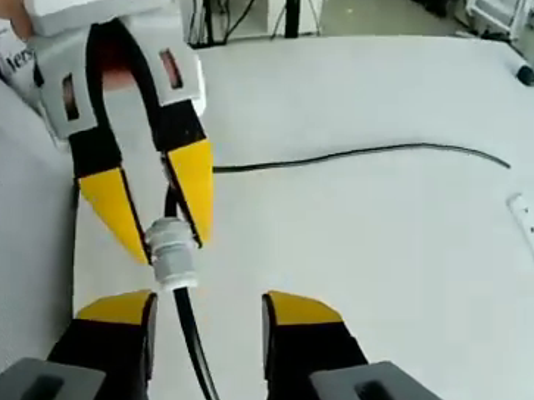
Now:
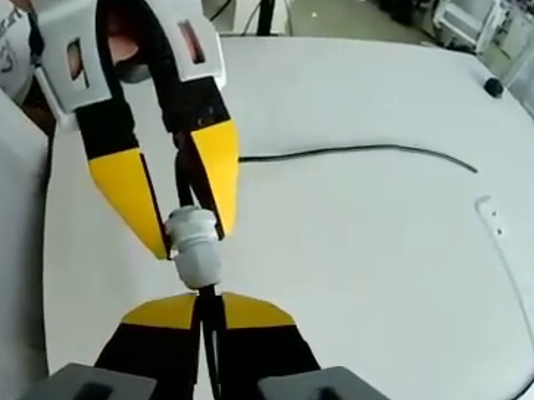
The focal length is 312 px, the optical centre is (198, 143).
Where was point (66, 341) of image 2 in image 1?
hidden
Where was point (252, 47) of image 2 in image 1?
[275, 51]
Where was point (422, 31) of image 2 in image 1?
[457, 20]
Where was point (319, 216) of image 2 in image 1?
[343, 219]
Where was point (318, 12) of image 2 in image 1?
[352, 8]
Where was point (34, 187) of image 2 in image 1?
[66, 196]
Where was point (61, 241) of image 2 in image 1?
[90, 247]
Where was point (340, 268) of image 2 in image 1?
[362, 272]
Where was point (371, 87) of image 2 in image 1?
[399, 84]
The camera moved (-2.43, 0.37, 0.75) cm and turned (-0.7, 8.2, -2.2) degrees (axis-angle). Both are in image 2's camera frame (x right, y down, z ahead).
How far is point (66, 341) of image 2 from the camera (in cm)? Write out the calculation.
Same point in image 1: hidden, so can't triangulate
Depth by eye ≈ 21.2 cm
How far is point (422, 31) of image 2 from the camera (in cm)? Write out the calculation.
Same point in image 1: (457, 20)
Lens distortion: too large to triangulate
Depth by eye ≈ 244.2 cm
